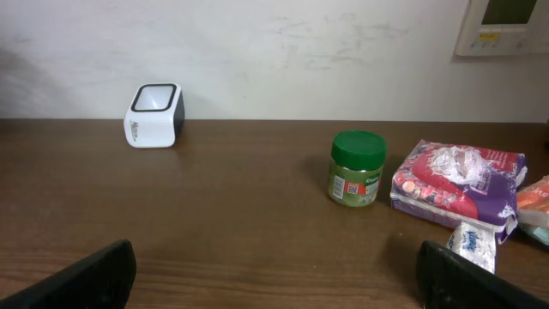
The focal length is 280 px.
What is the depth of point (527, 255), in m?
0.296
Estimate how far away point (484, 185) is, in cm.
30.9
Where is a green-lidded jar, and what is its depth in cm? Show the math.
Position in the image: (358, 147)
Opposite edges: (349, 205), (362, 131)
Apparent size = sqrt((362 - 349)^2 + (205 - 131)^2) = 75 px
Real size: about 9.6 cm
Distance = focal length * real size / apparent size = 280 * 9.6 / 75 = 35.8 cm
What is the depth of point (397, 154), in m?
0.486
